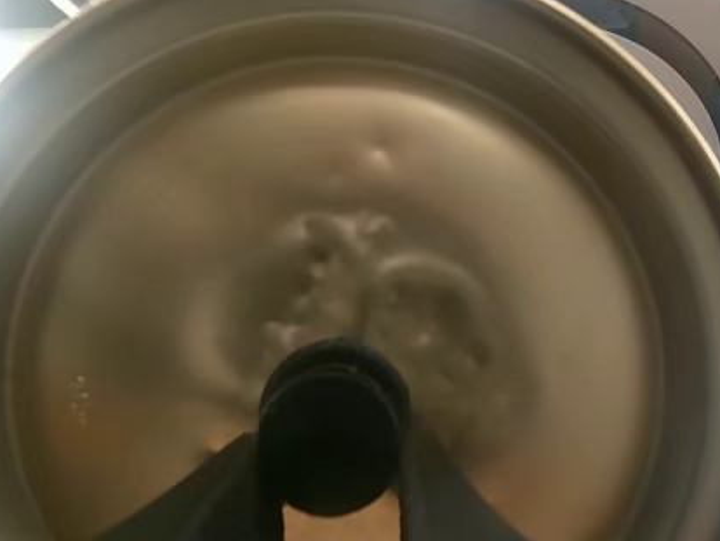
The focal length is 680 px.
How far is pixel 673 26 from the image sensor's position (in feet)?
3.293

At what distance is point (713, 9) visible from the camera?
987mm

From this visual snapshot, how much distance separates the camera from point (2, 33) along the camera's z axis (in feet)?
4.814

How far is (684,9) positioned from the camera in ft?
3.241
